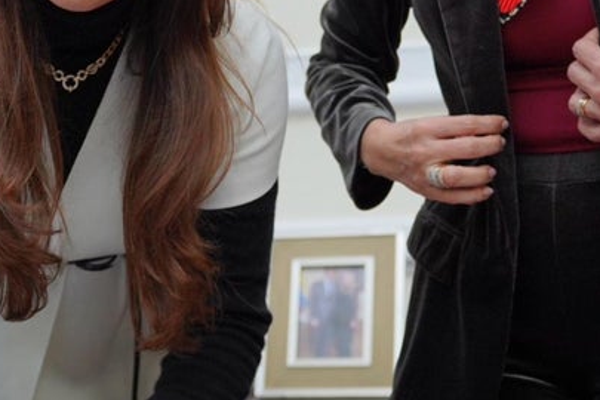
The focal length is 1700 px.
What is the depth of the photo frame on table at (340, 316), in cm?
316.2
